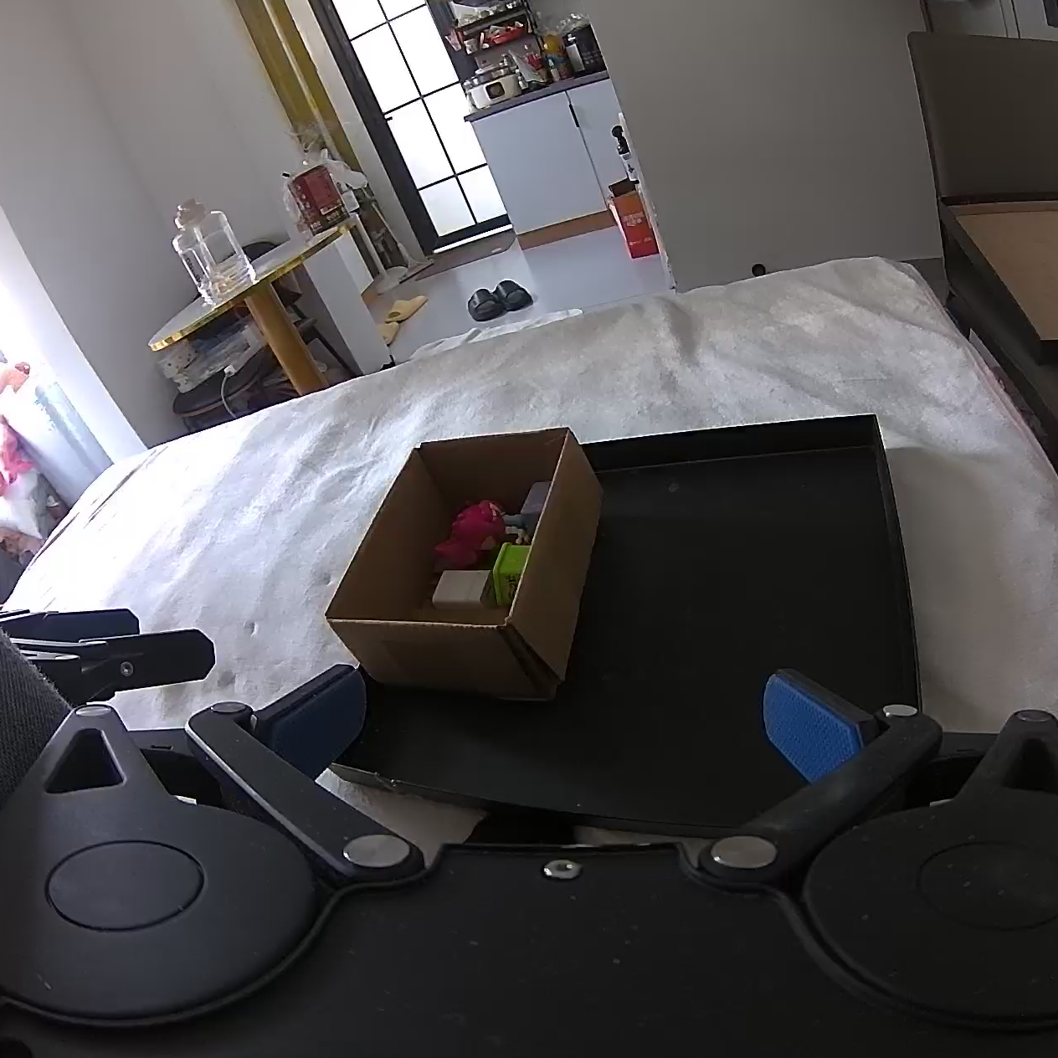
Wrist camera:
Suppose you stand behind the camera facing the same way. Which shoulder, right or left, is the black tray at (747,553) farther from?
=> left
If the image were mistakenly rotated a full 360 degrees, which side of centre would the black tray at (747,553) land on, right or left?
=> right
